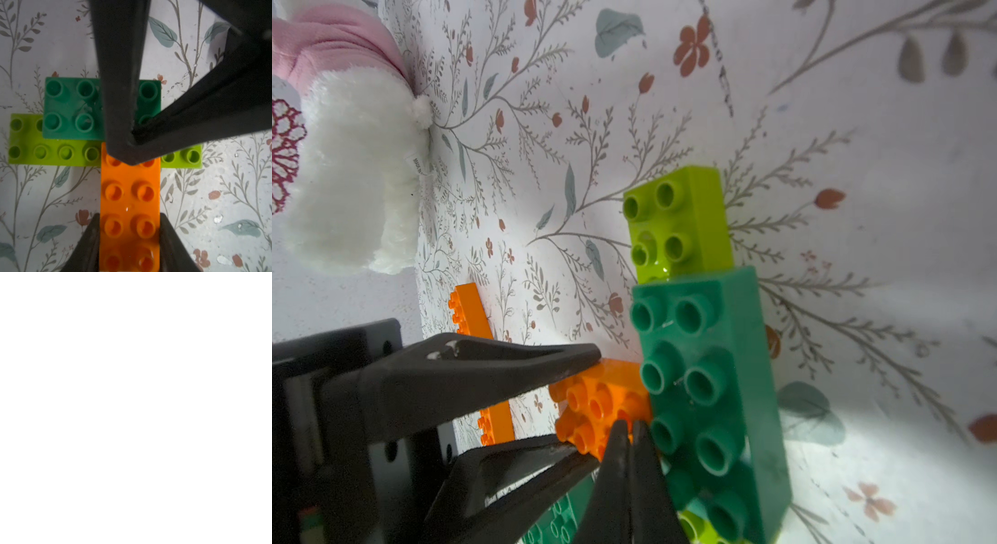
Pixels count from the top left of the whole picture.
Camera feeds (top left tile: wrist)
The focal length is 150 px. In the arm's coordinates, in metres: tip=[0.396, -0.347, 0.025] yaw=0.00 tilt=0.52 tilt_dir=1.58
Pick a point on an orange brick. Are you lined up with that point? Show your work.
Orange brick: at (129, 199)
Going straight down, the gripper lands at: (131, 220)
Gap right in the image ≈ -0.001 m
Gap up in the image ≈ 0.019 m
Image right, in the arm's axes = (cos(yaw), sin(yaw)) = (cos(0.00), sin(0.00)) = (1.000, 0.000)
Image up, in the arm's axes = (-sin(yaw), cos(yaw)) = (0.000, 1.000)
Move = gap right · image right + gap up · image up = -0.001 · (1.000, 0.000) + 0.019 · (0.000, 1.000) = (-0.001, 0.019) m
Target = tip + move = (0.396, -0.347) + (-0.001, 0.019) = (0.395, -0.328) m
Distance to move = √((-0.001)² + 0.019²) = 0.019 m
Lined up (within 0.02 m)? 0.019 < 0.02, so yes
